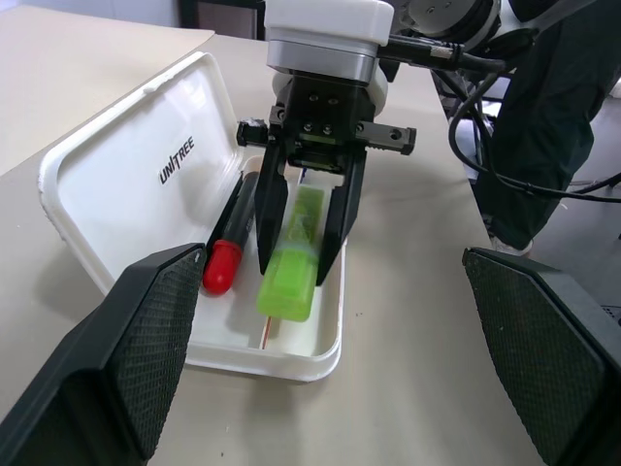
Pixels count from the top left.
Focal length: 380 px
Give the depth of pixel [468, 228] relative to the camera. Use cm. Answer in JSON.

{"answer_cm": 28.0}

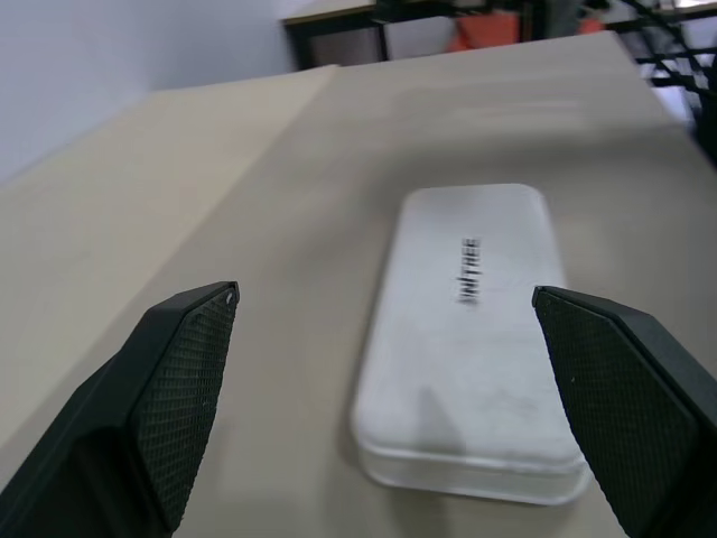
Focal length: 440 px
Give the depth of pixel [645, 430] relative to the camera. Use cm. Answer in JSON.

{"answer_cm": 6.5}

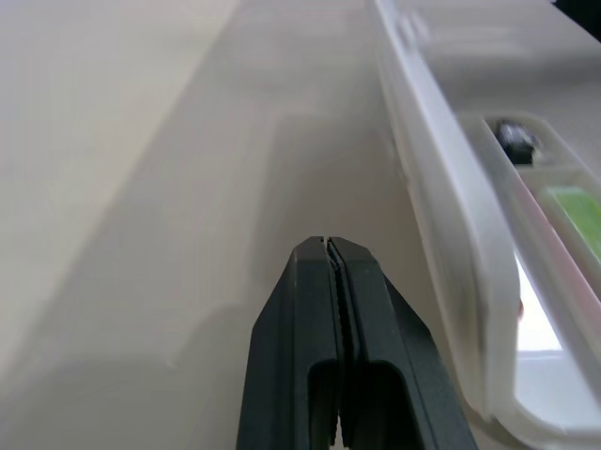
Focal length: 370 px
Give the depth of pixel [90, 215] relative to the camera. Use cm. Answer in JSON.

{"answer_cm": 19.5}

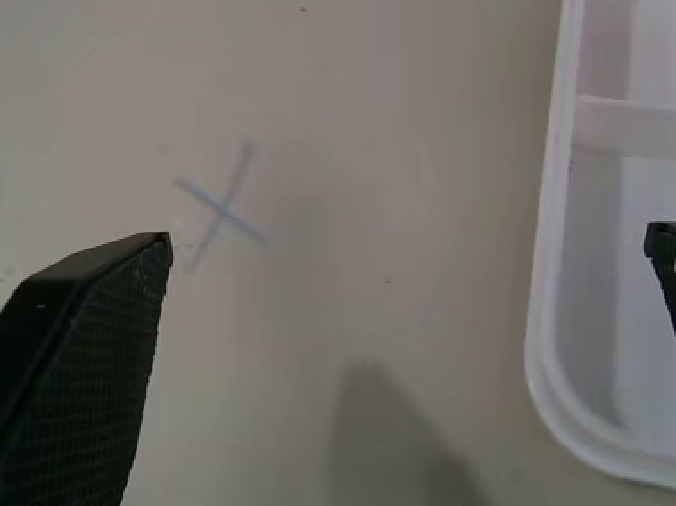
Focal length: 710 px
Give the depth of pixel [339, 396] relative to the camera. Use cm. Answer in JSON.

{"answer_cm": 13.0}

